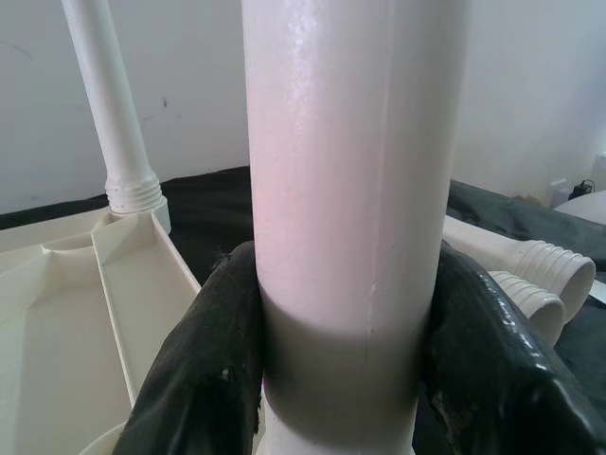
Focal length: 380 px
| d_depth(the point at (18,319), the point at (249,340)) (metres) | 0.168 |
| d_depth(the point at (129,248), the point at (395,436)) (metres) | 0.197 |
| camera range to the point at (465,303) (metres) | 0.064 |
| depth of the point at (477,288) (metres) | 0.066 |
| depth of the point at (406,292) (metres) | 0.063 |
